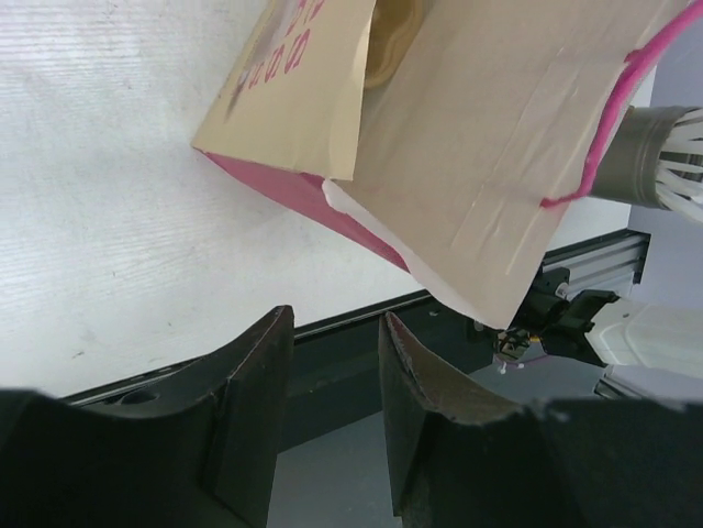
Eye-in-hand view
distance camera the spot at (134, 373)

About 393 millimetres from the camera.

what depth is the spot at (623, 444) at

Estimated at 31 millimetres.

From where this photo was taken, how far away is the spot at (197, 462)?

That's 61 millimetres.

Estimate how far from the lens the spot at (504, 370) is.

Roughly 663 millimetres from the viewpoint.

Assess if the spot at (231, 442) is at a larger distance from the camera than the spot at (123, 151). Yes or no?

no

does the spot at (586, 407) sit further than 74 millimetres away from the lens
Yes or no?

no

